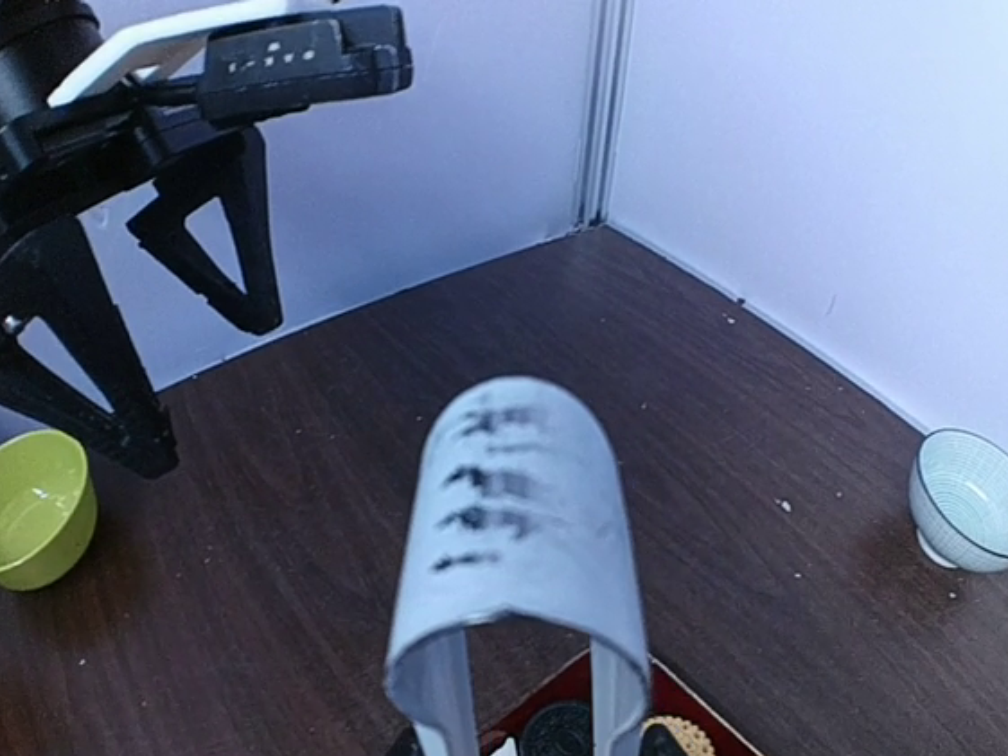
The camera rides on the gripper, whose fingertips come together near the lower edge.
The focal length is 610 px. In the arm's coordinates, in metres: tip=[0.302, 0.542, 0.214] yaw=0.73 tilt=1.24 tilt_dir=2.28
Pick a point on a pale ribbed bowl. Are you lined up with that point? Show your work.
Pale ribbed bowl: at (978, 507)
Going straight down, the gripper lands at: (536, 752)
Error right in the picture ≈ 0.338 m
Error up in the picture ≈ 0.193 m
Picture right, in the arm's axes = (cos(yaw), sin(yaw)) = (cos(0.73), sin(0.73)) = (0.745, 0.667)
Picture up, in the arm's axes = (-sin(yaw), cos(yaw)) = (-0.667, 0.745)
Move = error right · picture right + error up · picture up = 0.338 · (0.745, 0.667) + 0.193 · (-0.667, 0.745) = (0.123, 0.369) m
Goal = tip + move = (0.302, 0.542) + (0.123, 0.369) = (0.425, 0.911) m
Length of the move = √(0.123² + 0.369²) = 0.389 m
Lined up (within 0.02 m)? 0.389 ≥ 0.02, so no
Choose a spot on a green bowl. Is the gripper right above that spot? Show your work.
Green bowl: at (24, 510)
Going straight down, the gripper lands at: (536, 752)
Error right in the picture ≈ -0.334 m
Error up in the picture ≈ 0.162 m
Picture right, in the arm's axes = (cos(yaw), sin(yaw)) = (cos(0.73), sin(0.73)) = (0.745, 0.667)
Picture up, in the arm's axes = (-sin(yaw), cos(yaw)) = (-0.667, 0.745)
Move = error right · picture right + error up · picture up = -0.334 · (0.745, 0.667) + 0.162 · (-0.667, 0.745) = (-0.357, -0.102) m
Goal = tip + move = (0.302, 0.542) + (-0.357, -0.102) = (-0.055, 0.440) m
Length of the move = √((-0.357)² + (-0.102)²) = 0.371 m
Lined up (within 0.02 m)? 0.371 ≥ 0.02, so no
